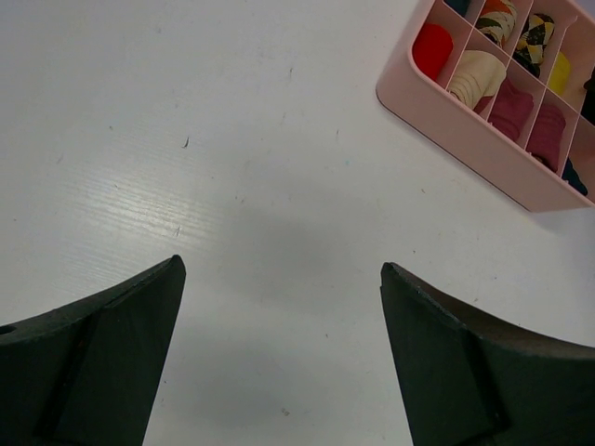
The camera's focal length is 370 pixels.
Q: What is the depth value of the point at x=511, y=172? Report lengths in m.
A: 0.416
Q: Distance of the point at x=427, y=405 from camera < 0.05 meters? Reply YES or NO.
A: NO
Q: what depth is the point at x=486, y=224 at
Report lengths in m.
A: 0.469
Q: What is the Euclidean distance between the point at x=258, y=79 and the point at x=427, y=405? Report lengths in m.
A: 0.375
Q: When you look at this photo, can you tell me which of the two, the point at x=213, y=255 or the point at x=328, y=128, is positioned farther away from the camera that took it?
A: point at x=328, y=128
